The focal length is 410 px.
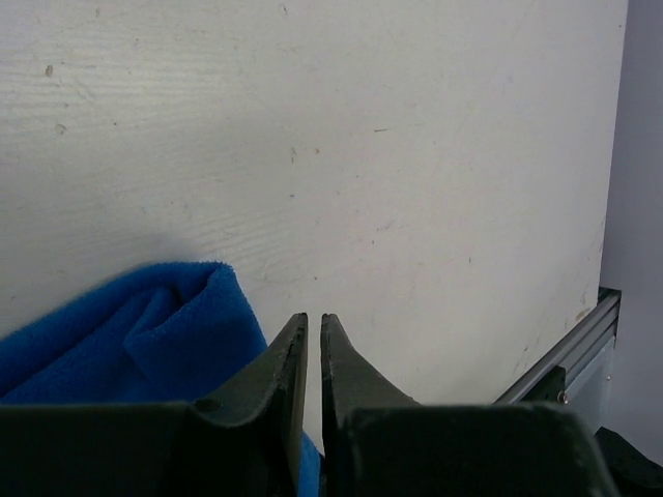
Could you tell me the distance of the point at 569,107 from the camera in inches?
15.33

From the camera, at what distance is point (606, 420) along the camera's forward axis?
2.171 feet

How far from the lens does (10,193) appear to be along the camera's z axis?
0.438ft

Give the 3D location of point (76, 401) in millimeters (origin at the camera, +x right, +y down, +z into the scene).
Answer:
(-93, 53, 142)

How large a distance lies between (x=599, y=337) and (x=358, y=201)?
20.38 inches

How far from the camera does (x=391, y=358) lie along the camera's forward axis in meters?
0.280

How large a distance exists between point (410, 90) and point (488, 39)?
0.305 ft

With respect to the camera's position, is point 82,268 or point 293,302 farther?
point 293,302

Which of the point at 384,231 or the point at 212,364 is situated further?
the point at 384,231

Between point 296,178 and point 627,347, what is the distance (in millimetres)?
636

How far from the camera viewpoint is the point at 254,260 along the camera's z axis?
7.77 inches

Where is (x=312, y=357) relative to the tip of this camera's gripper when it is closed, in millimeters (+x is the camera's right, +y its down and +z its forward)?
(2, 2, -47)

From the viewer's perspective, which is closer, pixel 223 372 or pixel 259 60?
pixel 223 372

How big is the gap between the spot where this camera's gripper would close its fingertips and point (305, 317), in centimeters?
0.8

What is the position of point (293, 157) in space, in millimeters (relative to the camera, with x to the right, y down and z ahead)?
(-22, -47, 201)

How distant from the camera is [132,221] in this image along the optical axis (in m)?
0.159

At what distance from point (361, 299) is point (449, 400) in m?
0.155

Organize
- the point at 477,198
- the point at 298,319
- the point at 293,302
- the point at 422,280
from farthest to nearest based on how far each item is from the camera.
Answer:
1. the point at 477,198
2. the point at 422,280
3. the point at 293,302
4. the point at 298,319

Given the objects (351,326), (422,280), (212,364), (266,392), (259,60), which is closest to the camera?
(266,392)

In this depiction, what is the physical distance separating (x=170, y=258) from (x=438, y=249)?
189 millimetres

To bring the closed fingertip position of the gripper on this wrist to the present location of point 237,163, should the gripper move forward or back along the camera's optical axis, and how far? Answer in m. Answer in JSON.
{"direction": "forward", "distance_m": 0.035}

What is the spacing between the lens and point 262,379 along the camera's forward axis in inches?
3.43

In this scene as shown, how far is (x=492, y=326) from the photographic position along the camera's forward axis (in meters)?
0.366

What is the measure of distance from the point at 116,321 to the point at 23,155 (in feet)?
0.214

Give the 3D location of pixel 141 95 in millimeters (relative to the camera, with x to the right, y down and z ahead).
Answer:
(-75, -60, 153)

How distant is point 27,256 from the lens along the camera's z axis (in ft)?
0.457

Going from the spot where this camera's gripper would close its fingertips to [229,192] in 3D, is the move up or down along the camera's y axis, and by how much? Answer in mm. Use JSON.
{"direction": "up", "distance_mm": 51}
